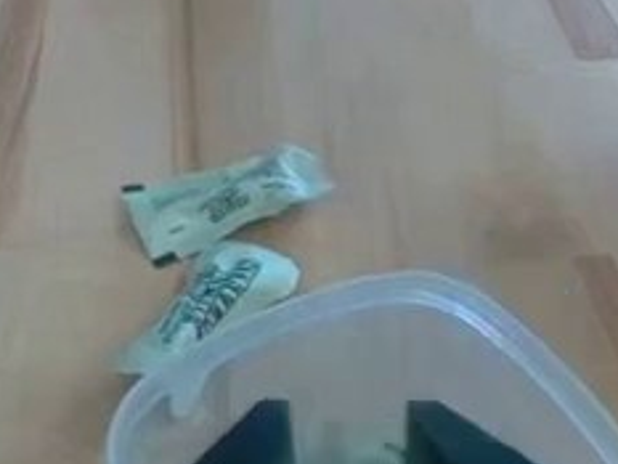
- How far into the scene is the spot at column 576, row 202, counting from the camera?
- 27.2 cm
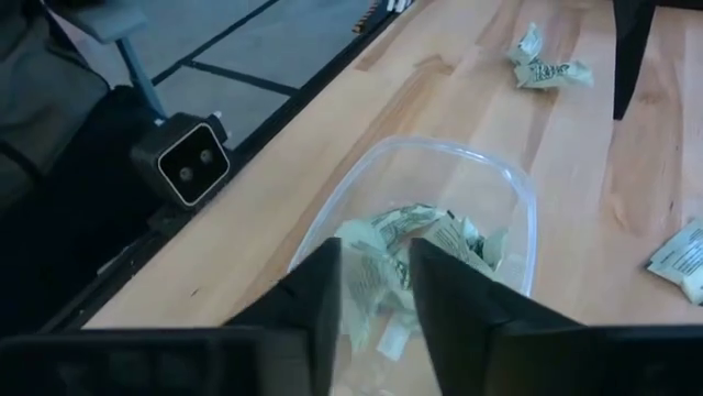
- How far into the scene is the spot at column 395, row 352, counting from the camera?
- 17.7 cm
